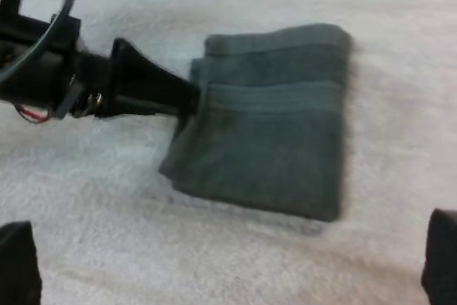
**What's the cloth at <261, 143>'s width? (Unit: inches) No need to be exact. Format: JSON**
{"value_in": 5}

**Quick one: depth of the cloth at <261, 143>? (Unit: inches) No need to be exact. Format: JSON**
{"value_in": 17}

